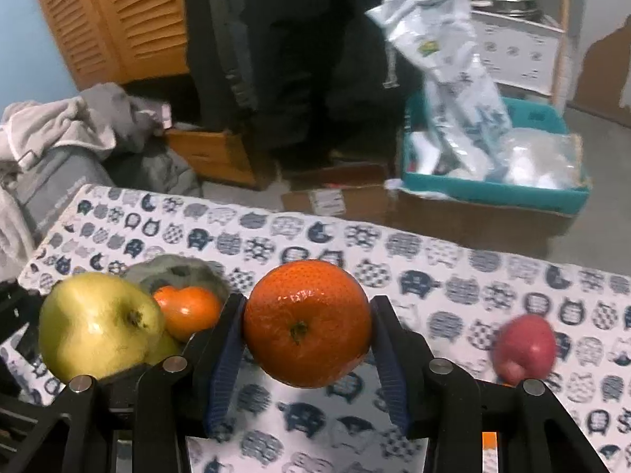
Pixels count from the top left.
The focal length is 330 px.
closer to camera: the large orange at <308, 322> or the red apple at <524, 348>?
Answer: the large orange
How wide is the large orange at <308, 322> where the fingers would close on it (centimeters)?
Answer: approx. 4.2 centimeters
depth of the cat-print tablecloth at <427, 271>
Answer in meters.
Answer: approx. 0.352 meters
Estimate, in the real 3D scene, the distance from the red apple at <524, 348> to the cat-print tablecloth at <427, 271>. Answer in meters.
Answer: approx. 0.146 meters
